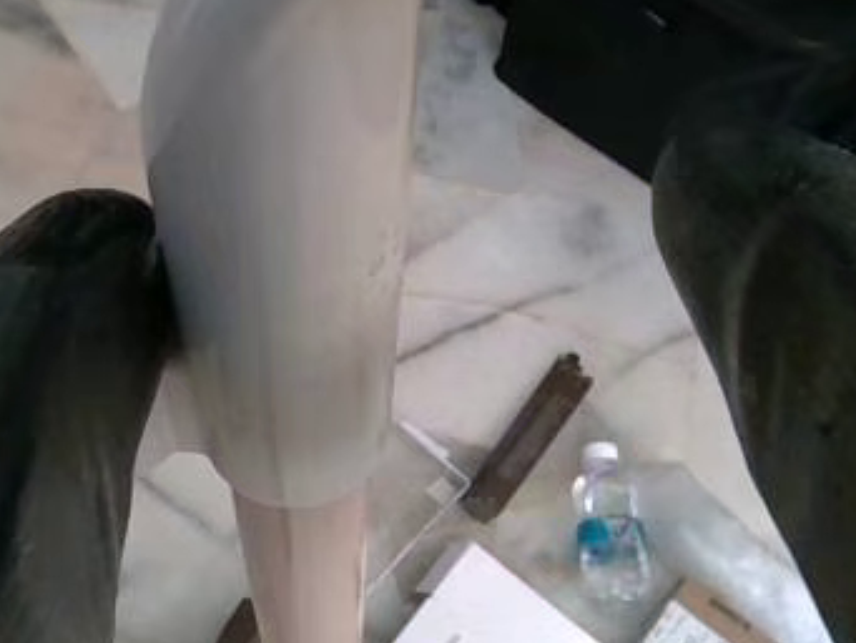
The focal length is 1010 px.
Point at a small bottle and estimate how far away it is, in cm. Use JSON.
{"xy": [613, 561], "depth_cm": 74.9}
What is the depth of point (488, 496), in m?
0.78
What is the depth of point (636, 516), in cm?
77.0
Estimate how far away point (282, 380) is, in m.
0.10
